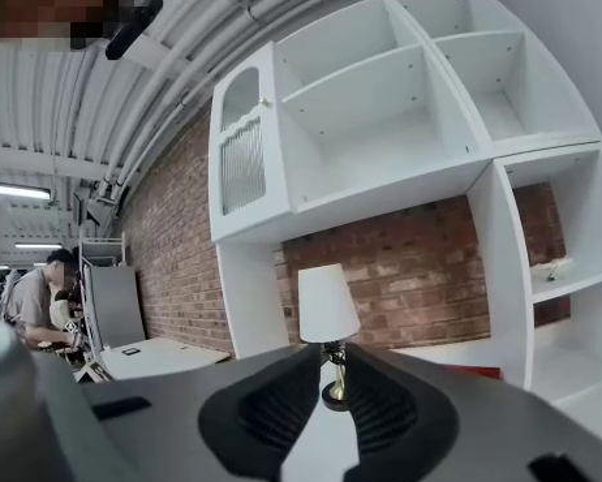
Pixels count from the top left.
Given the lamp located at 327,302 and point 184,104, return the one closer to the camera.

The lamp located at 327,302 is closer to the camera.

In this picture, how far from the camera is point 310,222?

The depth is 21.5 in.

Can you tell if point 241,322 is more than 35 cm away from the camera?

Yes.

